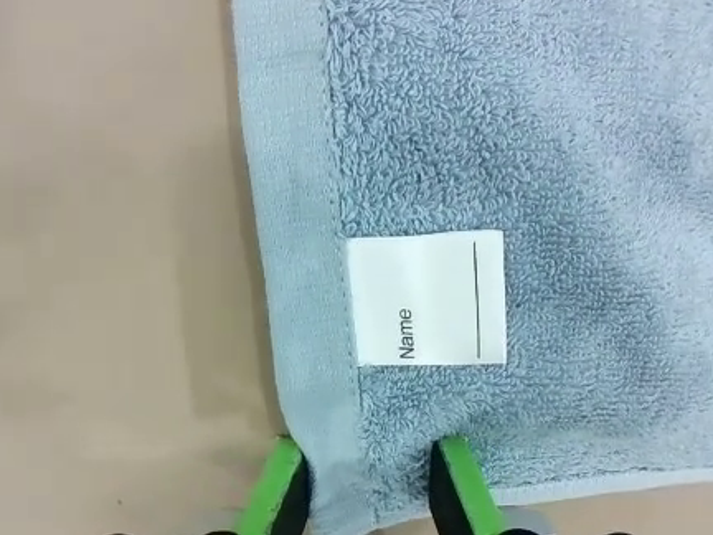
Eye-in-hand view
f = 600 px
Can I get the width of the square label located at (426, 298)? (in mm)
Approximately 35 millimetres

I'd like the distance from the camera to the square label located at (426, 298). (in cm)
Approximately 13.4 centimetres

